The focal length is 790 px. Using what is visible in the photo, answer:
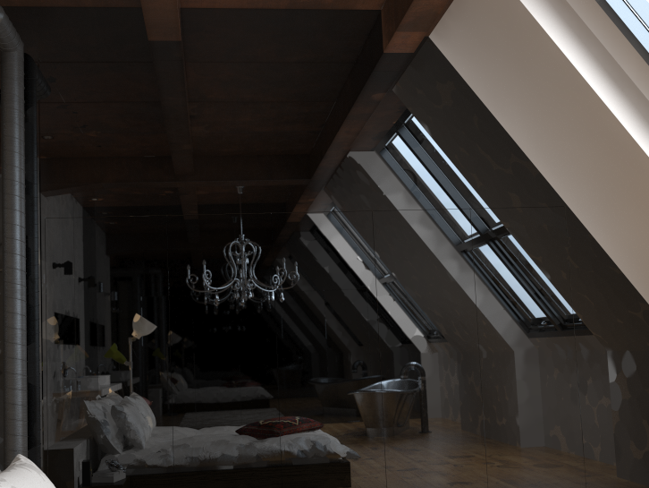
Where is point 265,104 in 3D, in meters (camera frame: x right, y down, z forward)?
(-0.39, -0.91, 5.19)

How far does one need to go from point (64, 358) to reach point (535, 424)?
9.90 ft

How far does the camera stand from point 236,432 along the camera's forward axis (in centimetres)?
488

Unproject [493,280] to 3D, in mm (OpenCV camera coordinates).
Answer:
(1117, 243, 5248)

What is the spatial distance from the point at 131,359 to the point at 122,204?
97 cm

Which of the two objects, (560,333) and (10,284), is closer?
(10,284)

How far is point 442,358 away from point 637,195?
1.54 meters

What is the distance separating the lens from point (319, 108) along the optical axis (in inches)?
206

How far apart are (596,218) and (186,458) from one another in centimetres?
303

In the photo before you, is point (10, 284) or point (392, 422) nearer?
point (10, 284)

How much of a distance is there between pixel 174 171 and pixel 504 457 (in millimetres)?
2801

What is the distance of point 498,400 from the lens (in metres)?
5.14

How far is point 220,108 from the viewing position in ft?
16.9

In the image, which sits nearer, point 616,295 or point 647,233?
point 647,233

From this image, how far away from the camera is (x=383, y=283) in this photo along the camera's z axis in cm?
514

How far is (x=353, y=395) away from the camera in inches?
197

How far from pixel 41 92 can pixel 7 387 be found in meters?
1.84

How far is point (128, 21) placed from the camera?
16.8 feet

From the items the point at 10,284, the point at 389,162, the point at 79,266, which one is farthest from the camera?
the point at 389,162

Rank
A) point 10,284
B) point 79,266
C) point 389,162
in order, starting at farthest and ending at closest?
point 389,162 > point 79,266 > point 10,284

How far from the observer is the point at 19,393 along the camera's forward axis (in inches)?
177

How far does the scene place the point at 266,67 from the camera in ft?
17.1

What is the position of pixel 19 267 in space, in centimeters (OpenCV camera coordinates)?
(-179, 14, 460)
